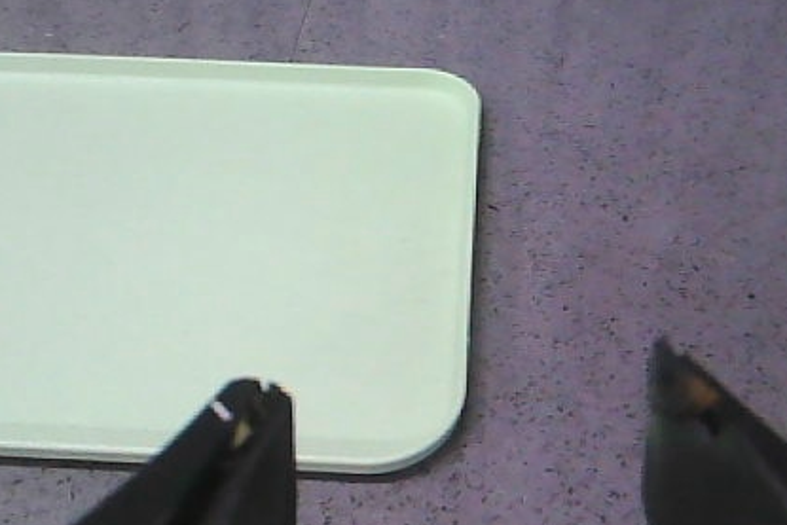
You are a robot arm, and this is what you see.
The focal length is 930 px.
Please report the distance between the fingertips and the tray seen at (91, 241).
My estimate: 355 millimeters.
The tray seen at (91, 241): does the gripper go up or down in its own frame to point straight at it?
The gripper should go down.
